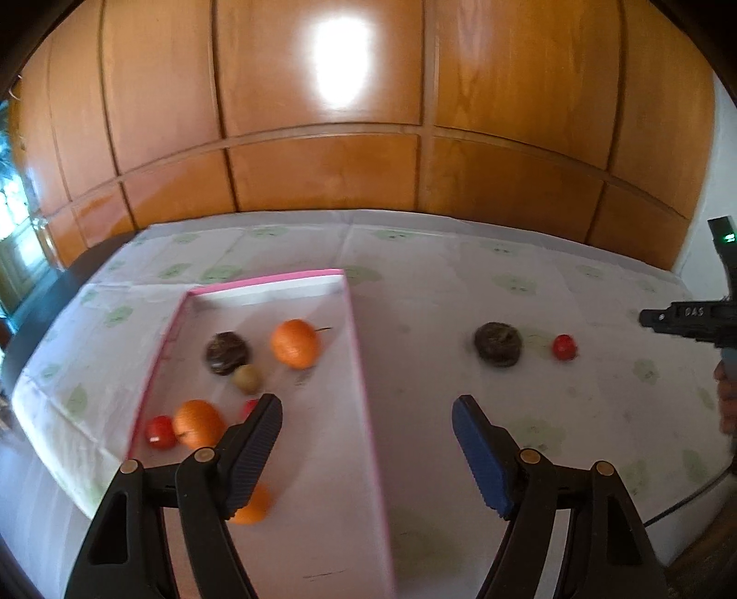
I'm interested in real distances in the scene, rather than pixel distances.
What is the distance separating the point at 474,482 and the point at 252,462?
161mm

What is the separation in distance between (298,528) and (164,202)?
0.73 m

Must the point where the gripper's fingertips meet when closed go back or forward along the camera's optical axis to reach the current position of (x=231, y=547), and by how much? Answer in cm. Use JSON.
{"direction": "back", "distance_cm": 9.1}

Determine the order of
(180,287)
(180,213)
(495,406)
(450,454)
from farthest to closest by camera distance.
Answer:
1. (180,213)
2. (180,287)
3. (495,406)
4. (450,454)

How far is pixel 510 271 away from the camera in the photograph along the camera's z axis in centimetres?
35.7

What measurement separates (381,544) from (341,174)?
52.6 cm

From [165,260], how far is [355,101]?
42.7cm

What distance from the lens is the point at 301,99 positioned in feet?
1.20

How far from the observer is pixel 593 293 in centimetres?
33.1

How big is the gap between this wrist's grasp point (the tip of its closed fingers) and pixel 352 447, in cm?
8.0

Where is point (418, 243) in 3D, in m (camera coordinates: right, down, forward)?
(0.075, -0.112, 0.397)

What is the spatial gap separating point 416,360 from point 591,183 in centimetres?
52.2

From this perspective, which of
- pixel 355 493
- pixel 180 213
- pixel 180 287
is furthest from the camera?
pixel 180 213

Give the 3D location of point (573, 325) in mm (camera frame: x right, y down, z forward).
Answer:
(256, 6, 283)

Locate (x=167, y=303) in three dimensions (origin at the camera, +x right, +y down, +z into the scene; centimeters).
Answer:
(-26.7, -2.4, 31.1)

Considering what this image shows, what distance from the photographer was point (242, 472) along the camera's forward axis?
0.07 m

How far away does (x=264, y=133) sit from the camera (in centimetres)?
41.7

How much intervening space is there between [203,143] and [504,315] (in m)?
0.62

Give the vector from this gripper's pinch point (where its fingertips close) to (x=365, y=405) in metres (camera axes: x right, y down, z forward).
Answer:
(-0.001, 0.021, 0.052)

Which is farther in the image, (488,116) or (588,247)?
(588,247)

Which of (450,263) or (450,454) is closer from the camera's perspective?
(450,454)

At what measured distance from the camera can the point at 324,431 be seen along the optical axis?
19.7 cm

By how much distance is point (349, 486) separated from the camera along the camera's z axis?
0.17 meters

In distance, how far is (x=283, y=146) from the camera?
43.3cm

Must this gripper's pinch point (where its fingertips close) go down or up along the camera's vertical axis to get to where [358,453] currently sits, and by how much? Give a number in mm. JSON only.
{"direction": "down", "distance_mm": 58}

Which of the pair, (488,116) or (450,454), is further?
(488,116)

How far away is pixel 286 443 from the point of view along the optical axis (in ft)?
0.62
